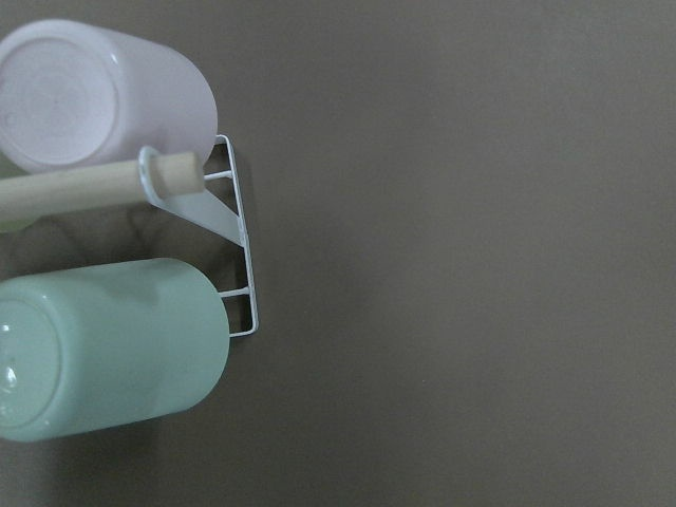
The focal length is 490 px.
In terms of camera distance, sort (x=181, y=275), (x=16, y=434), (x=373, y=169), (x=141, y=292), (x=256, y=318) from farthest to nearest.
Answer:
(x=373, y=169) > (x=256, y=318) > (x=181, y=275) > (x=141, y=292) > (x=16, y=434)

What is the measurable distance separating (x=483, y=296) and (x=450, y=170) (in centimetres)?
8.9

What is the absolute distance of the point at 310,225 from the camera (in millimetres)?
334

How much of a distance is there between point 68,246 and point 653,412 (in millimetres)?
410

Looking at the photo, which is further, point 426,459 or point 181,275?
point 426,459

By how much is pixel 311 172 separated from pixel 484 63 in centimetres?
14.6

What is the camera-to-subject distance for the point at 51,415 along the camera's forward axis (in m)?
0.161

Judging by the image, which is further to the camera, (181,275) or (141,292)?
(181,275)

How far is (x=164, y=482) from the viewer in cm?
31.7

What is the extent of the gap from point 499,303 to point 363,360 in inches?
3.93

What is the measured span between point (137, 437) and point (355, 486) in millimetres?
145

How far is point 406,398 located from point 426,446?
0.034 metres

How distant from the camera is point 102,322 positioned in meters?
0.173

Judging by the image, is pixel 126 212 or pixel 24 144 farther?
pixel 126 212

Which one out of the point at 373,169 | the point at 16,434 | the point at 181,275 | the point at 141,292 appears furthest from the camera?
the point at 373,169

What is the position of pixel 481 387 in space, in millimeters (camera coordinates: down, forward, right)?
(88, 330, 96)

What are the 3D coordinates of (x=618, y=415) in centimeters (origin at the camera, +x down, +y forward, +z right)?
(10.8, 33.2, 19.0)

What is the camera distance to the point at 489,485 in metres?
0.325

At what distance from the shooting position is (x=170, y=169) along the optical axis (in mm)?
156

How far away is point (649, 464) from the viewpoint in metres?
0.330

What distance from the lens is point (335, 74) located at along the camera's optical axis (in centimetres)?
34.3

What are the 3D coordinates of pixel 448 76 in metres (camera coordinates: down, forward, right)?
(-0.127, 0.346, 0.077)

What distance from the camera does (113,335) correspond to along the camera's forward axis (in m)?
0.175
